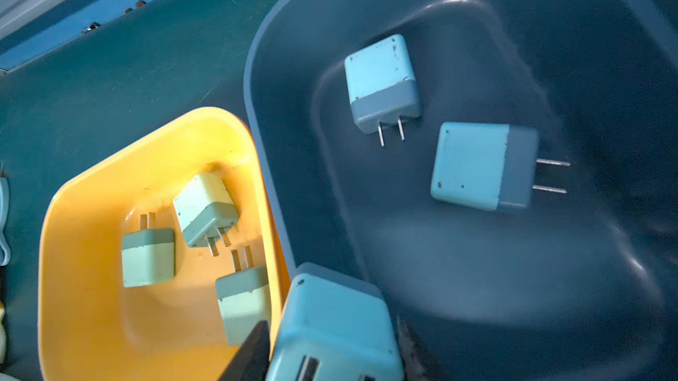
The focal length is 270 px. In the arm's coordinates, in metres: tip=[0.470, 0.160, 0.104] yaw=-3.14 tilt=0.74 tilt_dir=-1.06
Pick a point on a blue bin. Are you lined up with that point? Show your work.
Blue bin: at (553, 301)
Going straight down, the gripper lands at: (339, 344)
Gap right in the image ~ 0.086 m
Gap up in the image ~ 0.005 m
Image right, in the arm's axes = (cos(yaw), sin(yaw)) = (cos(-3.14), sin(-3.14)) = (-1.000, -0.002)
Image up, in the arm's axes = (-sin(yaw), cos(yaw)) = (0.002, -1.000)
Move = gap right * image right + gap up * image up = 0.086 * (-1.000, -0.002) + 0.005 * (0.002, -1.000) = (-0.086, -0.005) m
Target = tip + move = (0.470, 0.160) + (-0.086, -0.005) = (0.384, 0.155) m
Distance to move = sqrt((-0.086)**2 + (-0.005)**2) = 0.086 m
Lined up (within 0.02 m)? 0.086 >= 0.02, so no
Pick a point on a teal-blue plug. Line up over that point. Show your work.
Teal-blue plug: at (486, 160)
Going straight down, the gripper lands at: (339, 344)
Gap right in the image ~ 0.057 m
Gap up in the image ~ 0.071 m
Image right, in the arm's axes = (cos(yaw), sin(yaw)) = (cos(-3.14), sin(-3.14)) = (-1.000, -0.002)
Image up, in the arm's axes = (-sin(yaw), cos(yaw)) = (0.002, -1.000)
Move = gap right * image right + gap up * image up = 0.057 * (-1.000, -0.002) + 0.071 * (0.002, -1.000) = (-0.057, -0.071) m
Target = tip + move = (0.470, 0.160) + (-0.057, -0.071) = (0.413, 0.089) m
Distance to move = sqrt((-0.057)**2 + (-0.071)**2) = 0.091 m
Lined up before moving (within 0.02 m)? 0.091 >= 0.02, so no
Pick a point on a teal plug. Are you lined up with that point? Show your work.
Teal plug: at (146, 245)
Going straight down, the gripper lands at: (339, 344)
Gap right in the image ~ -0.204 m
Gap up in the image ~ 0.025 m
Image right, in the arm's axes = (cos(yaw), sin(yaw)) = (cos(-3.14), sin(-3.14)) = (-1.000, -0.002)
Image up, in the arm's axes = (-sin(yaw), cos(yaw)) = (0.002, -1.000)
Move = gap right * image right + gap up * image up = -0.204 * (-1.000, -0.002) + 0.025 * (0.002, -1.000) = (0.204, -0.025) m
Target = tip + move = (0.470, 0.160) + (0.204, -0.025) = (0.674, 0.135) m
Distance to move = sqrt(0.204**2 + (-0.025)**2) = 0.206 m
Lined up (within 0.02 m)? 0.206 >= 0.02, so no
